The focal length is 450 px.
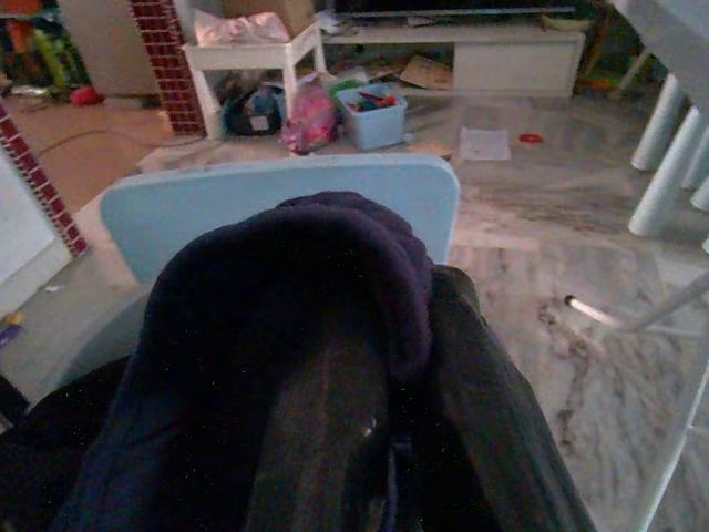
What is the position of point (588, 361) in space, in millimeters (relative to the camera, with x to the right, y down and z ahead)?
(549, 231, 1052)

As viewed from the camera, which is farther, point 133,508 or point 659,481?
point 659,481

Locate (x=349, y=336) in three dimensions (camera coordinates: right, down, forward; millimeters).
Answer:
(-1, 10, 62)

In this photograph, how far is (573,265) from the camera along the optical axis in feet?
4.292

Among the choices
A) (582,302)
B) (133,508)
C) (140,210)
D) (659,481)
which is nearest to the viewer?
(133,508)

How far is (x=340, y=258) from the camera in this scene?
2.87 inches

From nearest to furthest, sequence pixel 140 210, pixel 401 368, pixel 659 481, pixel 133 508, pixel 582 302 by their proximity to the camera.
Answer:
pixel 401 368 < pixel 133 508 < pixel 140 210 < pixel 659 481 < pixel 582 302

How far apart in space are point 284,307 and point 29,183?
5.150 feet

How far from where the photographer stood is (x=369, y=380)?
0.186 ft

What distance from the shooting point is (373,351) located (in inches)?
2.41

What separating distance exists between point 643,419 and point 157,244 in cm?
100.0

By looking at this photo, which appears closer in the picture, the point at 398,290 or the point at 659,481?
the point at 398,290

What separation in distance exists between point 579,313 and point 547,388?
272mm

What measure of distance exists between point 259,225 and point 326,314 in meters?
0.022

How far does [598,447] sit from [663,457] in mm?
130

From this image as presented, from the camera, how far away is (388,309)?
65 millimetres

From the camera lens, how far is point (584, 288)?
123.3 centimetres

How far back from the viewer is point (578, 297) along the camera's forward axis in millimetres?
1209

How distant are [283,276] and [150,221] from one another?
0.466 metres

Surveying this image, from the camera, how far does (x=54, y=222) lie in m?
1.390

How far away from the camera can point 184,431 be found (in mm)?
92

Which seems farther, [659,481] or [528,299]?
[528,299]

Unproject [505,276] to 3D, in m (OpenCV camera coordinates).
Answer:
(0.429, 0.034, 1.288)
